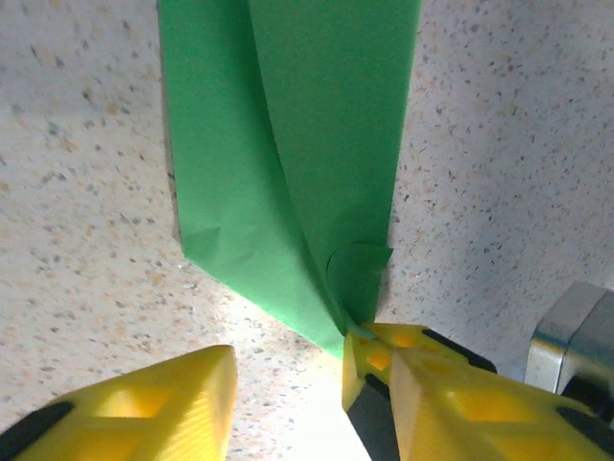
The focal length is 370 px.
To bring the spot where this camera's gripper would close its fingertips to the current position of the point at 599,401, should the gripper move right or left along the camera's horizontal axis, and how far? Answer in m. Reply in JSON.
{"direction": "right", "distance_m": 0.073}

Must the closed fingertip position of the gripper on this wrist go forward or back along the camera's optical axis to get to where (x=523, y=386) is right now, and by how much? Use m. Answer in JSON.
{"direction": "back", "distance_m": 0.023}

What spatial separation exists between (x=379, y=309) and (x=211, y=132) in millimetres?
129

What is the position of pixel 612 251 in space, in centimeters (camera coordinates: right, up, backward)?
(21.7, -1.5, -26.2)

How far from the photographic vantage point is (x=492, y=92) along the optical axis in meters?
0.173

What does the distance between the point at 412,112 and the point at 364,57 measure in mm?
35

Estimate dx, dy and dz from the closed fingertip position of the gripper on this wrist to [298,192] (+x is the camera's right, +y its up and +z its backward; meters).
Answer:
(-0.005, 0.050, -0.067)

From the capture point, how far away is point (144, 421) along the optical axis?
0.060m

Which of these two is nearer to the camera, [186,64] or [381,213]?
[186,64]

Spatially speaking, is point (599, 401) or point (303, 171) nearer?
point (599, 401)

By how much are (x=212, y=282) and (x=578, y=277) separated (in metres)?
0.252

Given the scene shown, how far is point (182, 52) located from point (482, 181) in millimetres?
153

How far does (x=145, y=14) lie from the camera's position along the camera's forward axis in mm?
117

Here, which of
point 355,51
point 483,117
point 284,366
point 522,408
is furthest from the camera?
point 284,366

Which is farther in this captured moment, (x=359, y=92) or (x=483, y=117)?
(x=483, y=117)

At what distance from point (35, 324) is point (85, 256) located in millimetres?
35

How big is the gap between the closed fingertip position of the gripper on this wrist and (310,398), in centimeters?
13.9

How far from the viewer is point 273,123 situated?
0.144 m

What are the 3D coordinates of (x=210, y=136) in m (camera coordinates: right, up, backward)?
(-0.036, 0.034, -0.138)

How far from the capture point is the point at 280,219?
0.162 metres

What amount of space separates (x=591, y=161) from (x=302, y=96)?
18.3 centimetres

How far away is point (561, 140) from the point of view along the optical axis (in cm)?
20.1

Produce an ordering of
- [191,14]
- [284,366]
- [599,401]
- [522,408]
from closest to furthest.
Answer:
1. [522,408]
2. [599,401]
3. [191,14]
4. [284,366]

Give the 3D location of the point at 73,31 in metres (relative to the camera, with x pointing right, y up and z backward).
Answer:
(-0.071, 0.061, -0.113)

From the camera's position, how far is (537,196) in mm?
213

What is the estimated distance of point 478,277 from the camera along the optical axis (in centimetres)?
22.3

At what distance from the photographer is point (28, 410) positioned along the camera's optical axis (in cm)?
15.9
